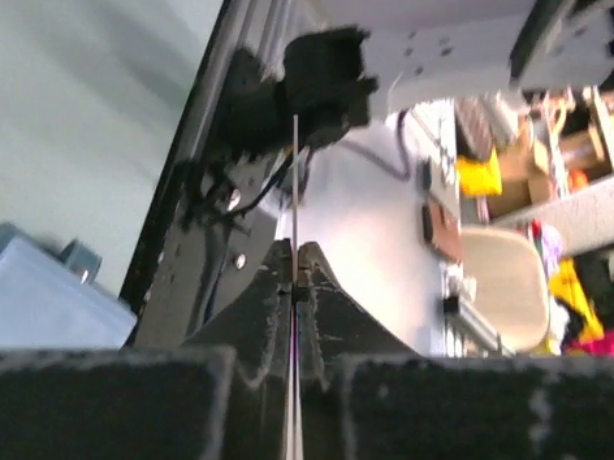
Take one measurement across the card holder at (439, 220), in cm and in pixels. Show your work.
Actual span ≈ 9.1 cm
Edge pixels: (440, 203), (444, 258)
Apparent span = √((444 - 440)² + (258 - 203)²) = 55 px
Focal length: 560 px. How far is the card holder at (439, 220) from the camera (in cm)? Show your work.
Depth = focal length · actual span / apparent span = 560 · 9.1 / 55 = 92.7 cm
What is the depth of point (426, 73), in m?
0.44
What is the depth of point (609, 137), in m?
4.09
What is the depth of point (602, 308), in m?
4.31
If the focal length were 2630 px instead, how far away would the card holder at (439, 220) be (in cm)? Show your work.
Depth = focal length · actual span / apparent span = 2630 · 9.1 / 55 = 435.1 cm
